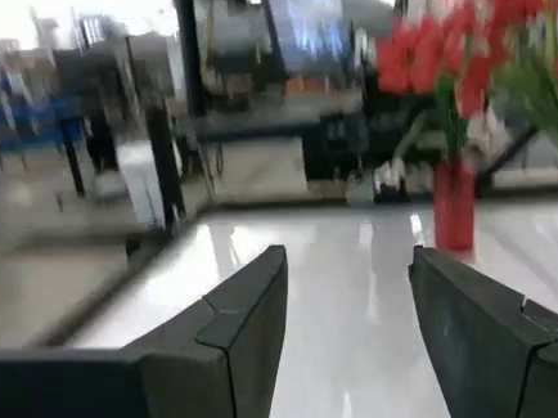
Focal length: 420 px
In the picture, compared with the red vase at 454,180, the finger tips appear lower.
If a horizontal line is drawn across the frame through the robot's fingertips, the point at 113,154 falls above it.
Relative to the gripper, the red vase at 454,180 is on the right.
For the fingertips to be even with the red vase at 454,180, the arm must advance 40cm.
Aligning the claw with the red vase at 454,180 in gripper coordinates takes 17cm right and 11cm down.
